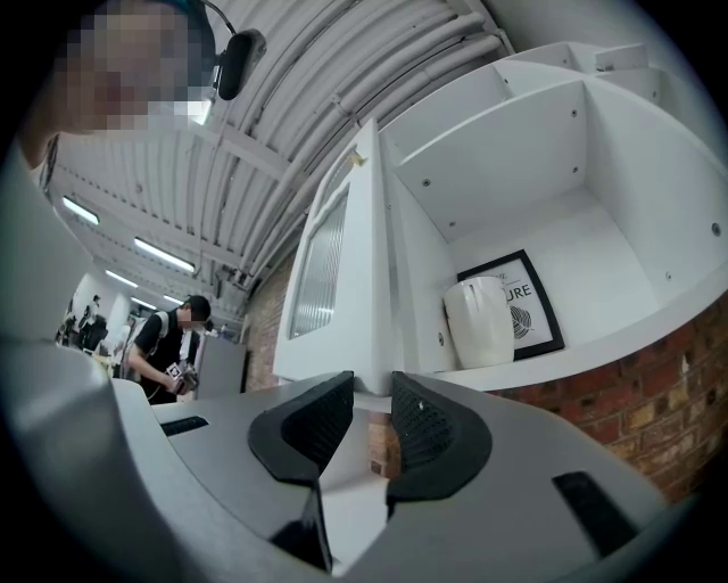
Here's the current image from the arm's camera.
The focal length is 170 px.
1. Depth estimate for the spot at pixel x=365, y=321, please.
12.1 centimetres.
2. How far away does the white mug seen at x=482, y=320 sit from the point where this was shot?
14.0 centimetres.
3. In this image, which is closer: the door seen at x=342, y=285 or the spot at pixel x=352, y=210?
The door seen at x=342, y=285.
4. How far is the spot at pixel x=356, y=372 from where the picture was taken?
11.3 centimetres.
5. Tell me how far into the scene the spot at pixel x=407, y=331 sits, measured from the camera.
13.5 centimetres.
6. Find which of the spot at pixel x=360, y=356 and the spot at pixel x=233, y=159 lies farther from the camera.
The spot at pixel x=233, y=159.
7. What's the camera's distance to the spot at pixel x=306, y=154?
93.2 centimetres.
